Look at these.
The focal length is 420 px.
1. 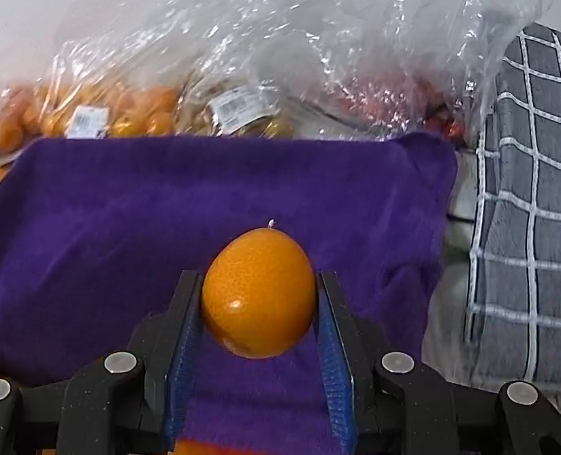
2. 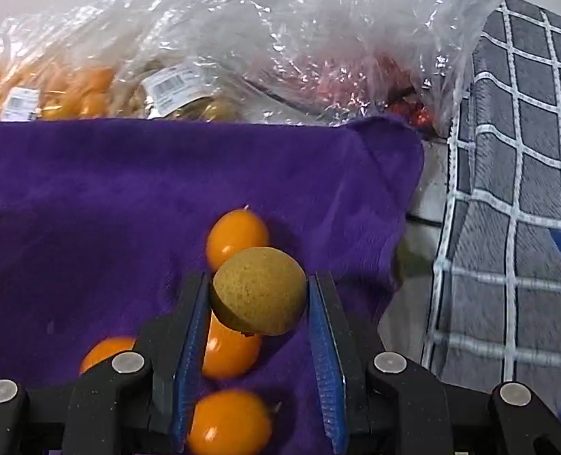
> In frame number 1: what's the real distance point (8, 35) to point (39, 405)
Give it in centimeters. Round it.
The real-world distance between point (8, 35) and point (39, 405) is approximately 53 centimeters.
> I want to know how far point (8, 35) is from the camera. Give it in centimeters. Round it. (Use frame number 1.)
The camera depth at point (8, 35) is 41 centimeters.
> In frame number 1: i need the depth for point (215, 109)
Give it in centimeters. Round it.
The estimated depth of point (215, 109) from the camera is 35 centimeters.
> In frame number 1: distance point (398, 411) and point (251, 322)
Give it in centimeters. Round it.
Taking depth into account, point (398, 411) and point (251, 322) are 5 centimeters apart.
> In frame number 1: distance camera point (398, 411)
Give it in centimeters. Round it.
The image puts point (398, 411) at a depth of 7 centimeters.
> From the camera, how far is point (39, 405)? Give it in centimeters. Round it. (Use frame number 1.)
Measured from the camera, point (39, 405) is 7 centimeters away.
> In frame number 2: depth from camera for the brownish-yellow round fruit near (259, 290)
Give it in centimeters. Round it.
From where the picture was taken, the brownish-yellow round fruit near (259, 290) is about 11 centimeters away.
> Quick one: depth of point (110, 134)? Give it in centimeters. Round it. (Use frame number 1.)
Point (110, 134) lies at roughly 36 centimeters from the camera.
